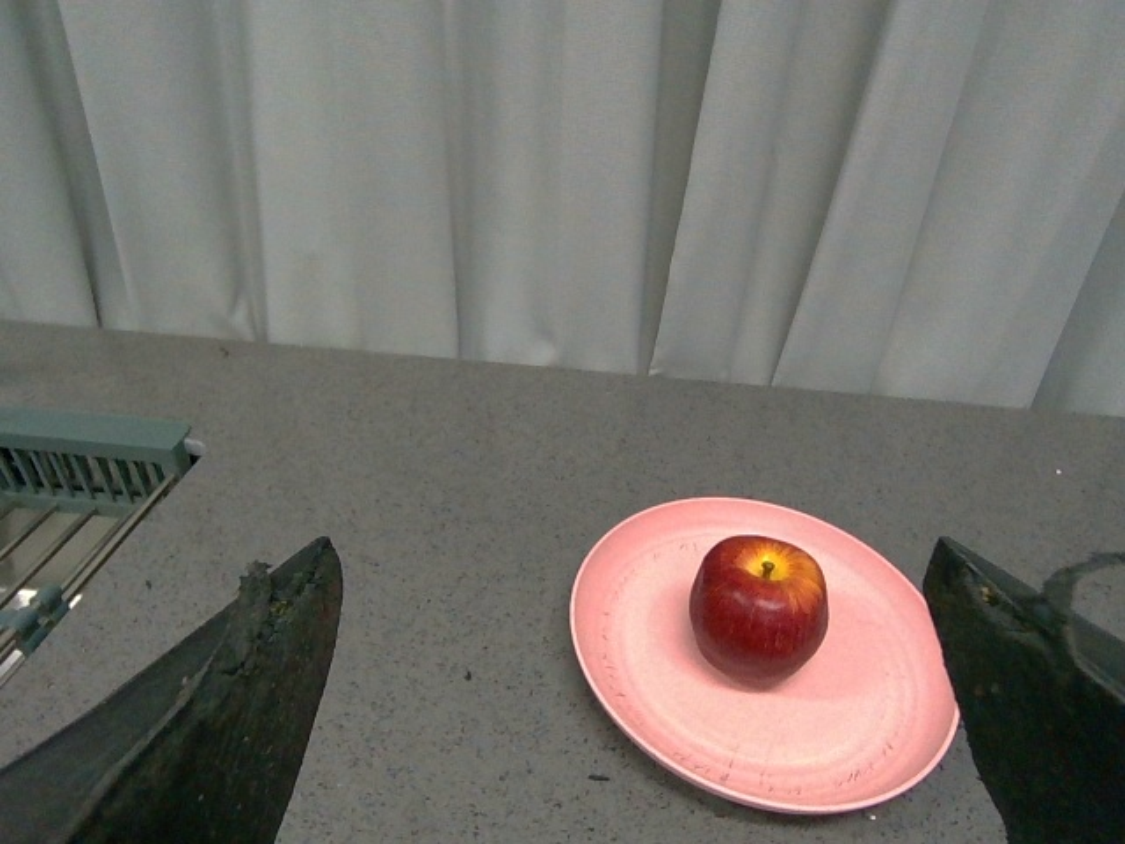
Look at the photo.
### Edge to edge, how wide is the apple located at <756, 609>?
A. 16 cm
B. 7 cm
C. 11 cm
B. 7 cm

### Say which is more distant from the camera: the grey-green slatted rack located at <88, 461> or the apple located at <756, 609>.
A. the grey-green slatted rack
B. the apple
A. the grey-green slatted rack

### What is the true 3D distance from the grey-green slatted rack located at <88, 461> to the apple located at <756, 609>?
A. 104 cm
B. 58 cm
B. 58 cm

